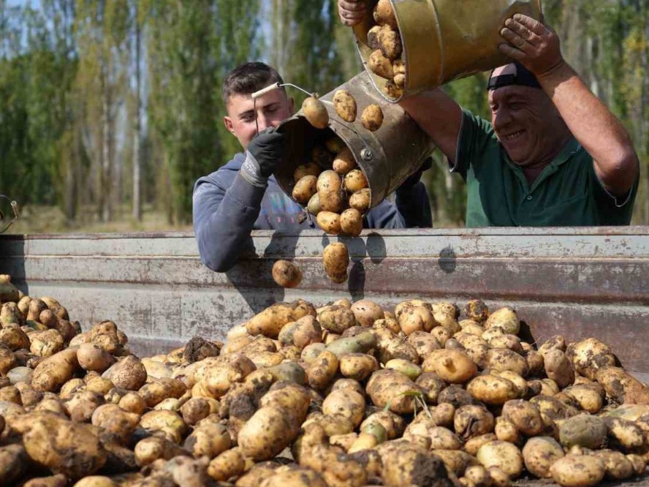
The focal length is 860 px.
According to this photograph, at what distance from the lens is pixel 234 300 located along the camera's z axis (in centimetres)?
416

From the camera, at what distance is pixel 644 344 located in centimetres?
306

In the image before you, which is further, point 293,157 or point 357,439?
point 293,157

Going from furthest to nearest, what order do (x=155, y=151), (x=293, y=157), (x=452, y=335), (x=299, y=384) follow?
1. (x=155, y=151)
2. (x=293, y=157)
3. (x=452, y=335)
4. (x=299, y=384)

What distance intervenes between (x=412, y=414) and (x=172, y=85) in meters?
23.2

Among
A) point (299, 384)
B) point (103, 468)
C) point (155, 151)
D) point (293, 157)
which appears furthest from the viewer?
point (155, 151)

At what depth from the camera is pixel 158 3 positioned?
26.1 m

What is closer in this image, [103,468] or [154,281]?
[103,468]

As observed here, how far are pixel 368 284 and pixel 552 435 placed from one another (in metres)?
1.24

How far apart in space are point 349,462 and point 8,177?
27.4 meters

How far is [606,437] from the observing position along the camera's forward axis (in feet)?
8.58

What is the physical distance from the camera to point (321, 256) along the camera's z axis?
3.87m

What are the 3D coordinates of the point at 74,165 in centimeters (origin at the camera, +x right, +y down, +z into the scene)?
(-914, -285, 3117)

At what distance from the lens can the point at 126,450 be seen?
2430 millimetres

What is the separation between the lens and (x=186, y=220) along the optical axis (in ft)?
83.8

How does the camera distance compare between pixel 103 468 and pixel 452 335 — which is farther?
pixel 452 335

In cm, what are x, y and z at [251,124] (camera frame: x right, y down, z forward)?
(-42, -68, 491)

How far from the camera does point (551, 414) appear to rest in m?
2.76

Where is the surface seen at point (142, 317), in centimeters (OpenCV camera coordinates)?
(-97, 39, 455)

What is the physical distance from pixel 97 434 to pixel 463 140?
2.62 m

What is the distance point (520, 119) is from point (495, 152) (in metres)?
0.28

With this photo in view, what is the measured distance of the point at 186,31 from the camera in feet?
81.6

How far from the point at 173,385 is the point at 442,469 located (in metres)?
1.16
